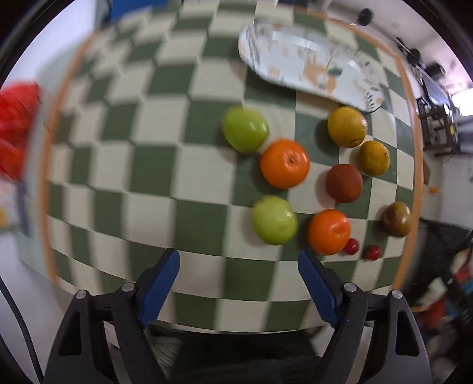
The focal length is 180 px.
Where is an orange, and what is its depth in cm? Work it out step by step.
Pixel: (284, 163)
Edges: (271, 144), (298, 183)
Size in pixels = √((298 - 271)² + (183 - 144)²) = 47 px
Actual size ≈ 5.6 cm
Depth = focal length · actual size / size in pixels = 180 · 5.6 / 47 = 21.4 cm
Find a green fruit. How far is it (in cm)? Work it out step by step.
Pixel: (275, 220)
Edges: (261, 198), (286, 241)
Size in pixels = √((286 - 261)² + (241 - 198)²) = 50 px
Actual size ≈ 6.1 cm
Depth = focal length · actual size / size in pixels = 180 · 6.1 / 50 = 22.0 cm
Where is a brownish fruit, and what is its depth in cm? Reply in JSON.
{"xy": [343, 182], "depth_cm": 21.1}
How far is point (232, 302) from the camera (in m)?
0.254
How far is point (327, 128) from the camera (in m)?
0.239
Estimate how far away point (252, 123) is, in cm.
19.2
